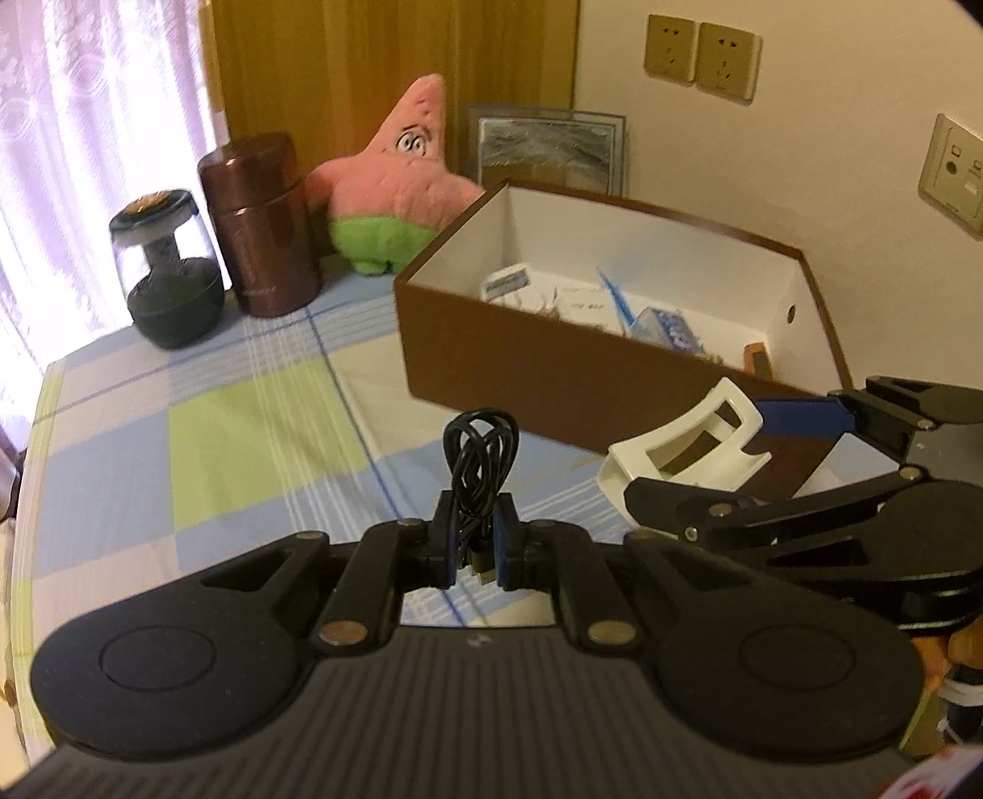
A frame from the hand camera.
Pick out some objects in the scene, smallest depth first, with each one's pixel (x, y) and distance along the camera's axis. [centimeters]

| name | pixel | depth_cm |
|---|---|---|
| wall power socket | [728, 60] | 36.0 |
| blue small package | [681, 338] | 36.8 |
| brown metal thermos | [252, 187] | 38.3 |
| orange small object | [757, 362] | 40.2 |
| dark green glass jar | [170, 275] | 40.9 |
| wall power socket | [671, 49] | 41.5 |
| blue pen | [626, 318] | 43.9 |
| brown box | [758, 303] | 44.1 |
| pink starfish plush toy | [385, 202] | 45.4 |
| picture frame | [575, 149] | 54.7 |

